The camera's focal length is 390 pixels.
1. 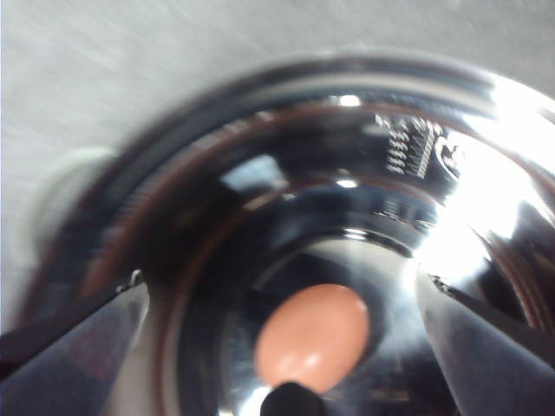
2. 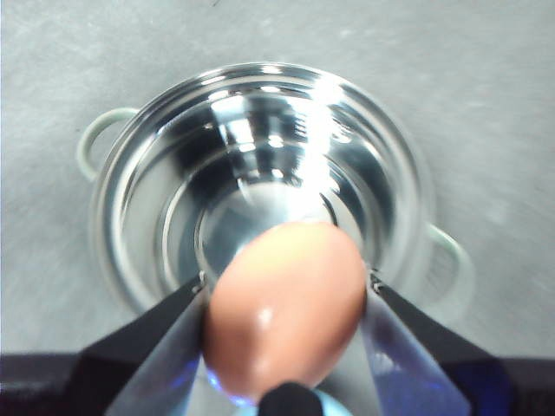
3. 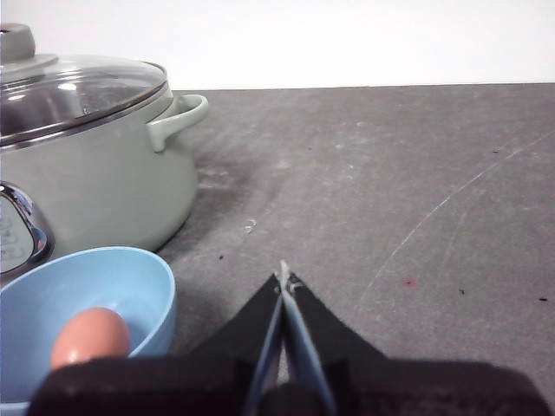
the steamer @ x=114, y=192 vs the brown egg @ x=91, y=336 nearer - the brown egg
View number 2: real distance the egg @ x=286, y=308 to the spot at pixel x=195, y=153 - 9.7 in
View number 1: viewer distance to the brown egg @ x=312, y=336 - 6.7 in
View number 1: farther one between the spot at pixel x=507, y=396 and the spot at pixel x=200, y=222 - the spot at pixel x=200, y=222
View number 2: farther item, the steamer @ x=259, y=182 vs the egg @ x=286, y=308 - the steamer
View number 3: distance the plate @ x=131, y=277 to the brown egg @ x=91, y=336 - 2.1 in
